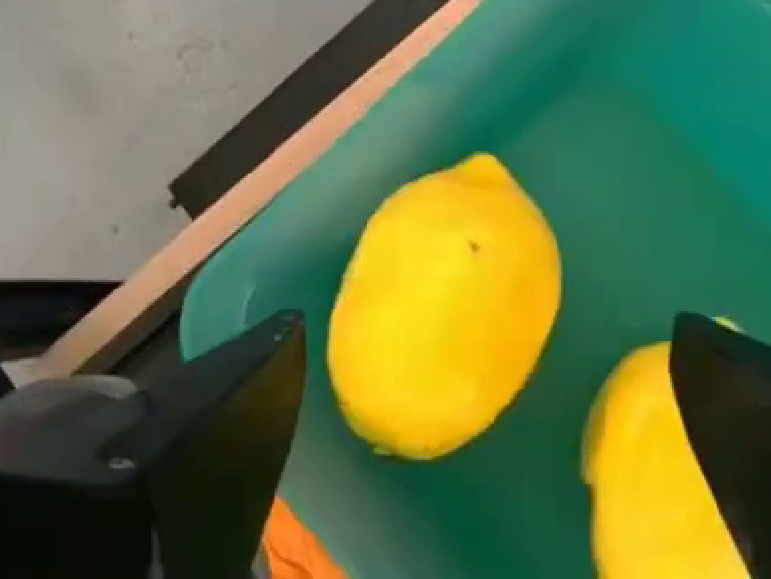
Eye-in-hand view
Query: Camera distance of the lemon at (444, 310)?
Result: It's 13.2 cm away.
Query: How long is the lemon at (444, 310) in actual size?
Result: Somewhere around 6.9 cm.
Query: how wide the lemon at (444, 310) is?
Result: I'd put it at 4.8 cm.
